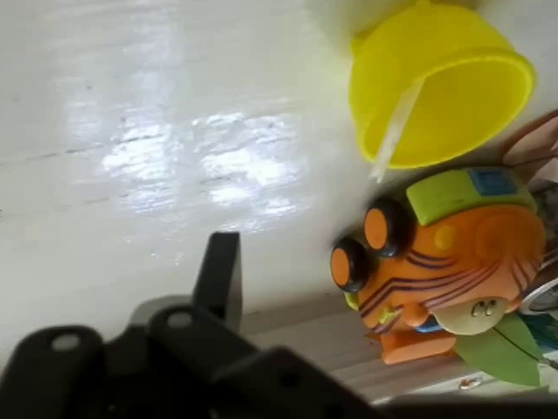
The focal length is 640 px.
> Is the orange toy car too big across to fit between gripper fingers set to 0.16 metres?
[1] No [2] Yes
[1] No
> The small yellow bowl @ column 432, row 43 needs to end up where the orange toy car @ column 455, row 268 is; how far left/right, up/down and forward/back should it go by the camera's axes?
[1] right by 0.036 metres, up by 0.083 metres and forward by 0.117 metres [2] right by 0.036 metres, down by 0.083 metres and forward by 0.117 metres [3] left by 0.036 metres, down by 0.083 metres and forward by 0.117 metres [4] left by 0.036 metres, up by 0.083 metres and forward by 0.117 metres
[2] right by 0.036 metres, down by 0.083 metres and forward by 0.117 metres
